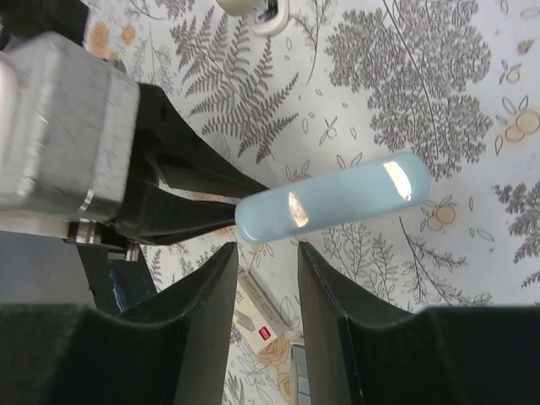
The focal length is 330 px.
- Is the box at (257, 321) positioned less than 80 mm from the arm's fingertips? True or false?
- False
